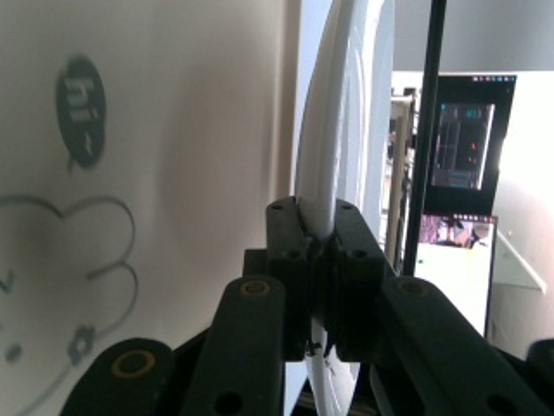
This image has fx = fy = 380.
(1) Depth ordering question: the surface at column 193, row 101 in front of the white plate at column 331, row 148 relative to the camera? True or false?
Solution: False.
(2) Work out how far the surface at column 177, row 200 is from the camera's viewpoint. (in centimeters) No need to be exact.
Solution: 16 cm.
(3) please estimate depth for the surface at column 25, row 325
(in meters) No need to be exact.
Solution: 0.10 m.
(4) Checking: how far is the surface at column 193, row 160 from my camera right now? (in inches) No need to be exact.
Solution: 7 in.
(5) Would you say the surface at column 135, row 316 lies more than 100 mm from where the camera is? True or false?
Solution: True.
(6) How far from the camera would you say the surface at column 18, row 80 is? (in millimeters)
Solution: 94 mm.
